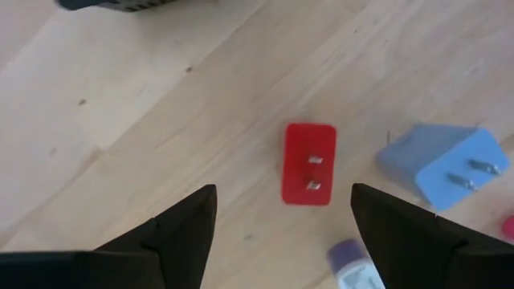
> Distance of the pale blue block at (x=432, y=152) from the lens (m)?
0.147 meters
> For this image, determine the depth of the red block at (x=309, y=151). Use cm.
13.6 centimeters
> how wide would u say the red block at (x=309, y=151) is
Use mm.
27 millimeters
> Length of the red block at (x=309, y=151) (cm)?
4.3 centimeters
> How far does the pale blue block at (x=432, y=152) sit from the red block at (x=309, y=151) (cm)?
7.3 centimeters
